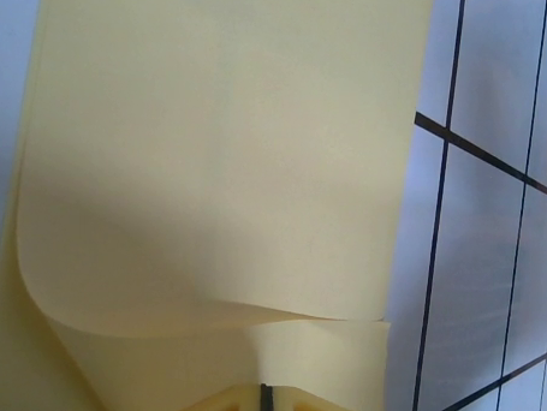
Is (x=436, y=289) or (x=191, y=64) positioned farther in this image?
(x=436, y=289)

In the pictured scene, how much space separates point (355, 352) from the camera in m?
0.125

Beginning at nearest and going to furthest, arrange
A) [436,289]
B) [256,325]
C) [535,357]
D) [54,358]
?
1. [54,358]
2. [256,325]
3. [436,289]
4. [535,357]

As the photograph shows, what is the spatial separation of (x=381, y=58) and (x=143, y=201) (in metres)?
0.080

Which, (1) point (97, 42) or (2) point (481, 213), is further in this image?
(2) point (481, 213)

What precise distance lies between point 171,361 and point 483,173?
0.507ft

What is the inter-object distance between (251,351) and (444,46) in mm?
116

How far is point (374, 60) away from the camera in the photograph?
0.124m

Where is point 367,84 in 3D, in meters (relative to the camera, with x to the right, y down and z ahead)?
(0.023, -0.030, 0.122)

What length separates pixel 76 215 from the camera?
6.7cm

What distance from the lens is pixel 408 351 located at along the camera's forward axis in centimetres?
15.0

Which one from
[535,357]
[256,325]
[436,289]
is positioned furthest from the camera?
[535,357]

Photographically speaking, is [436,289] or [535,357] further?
[535,357]

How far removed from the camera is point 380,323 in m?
0.135

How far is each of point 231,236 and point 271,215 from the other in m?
0.012

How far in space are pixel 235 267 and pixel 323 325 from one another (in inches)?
1.37

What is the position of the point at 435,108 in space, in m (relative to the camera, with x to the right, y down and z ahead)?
(0.051, -0.030, 0.153)

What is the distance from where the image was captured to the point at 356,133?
0.392 feet

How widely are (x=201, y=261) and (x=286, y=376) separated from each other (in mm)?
38

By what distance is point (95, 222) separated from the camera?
0.226 feet

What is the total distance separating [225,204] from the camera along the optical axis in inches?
3.46

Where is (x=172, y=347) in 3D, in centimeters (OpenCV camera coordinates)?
(-1.7, 2.5, 8.0)

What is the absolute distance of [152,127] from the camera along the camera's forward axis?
0.247 feet
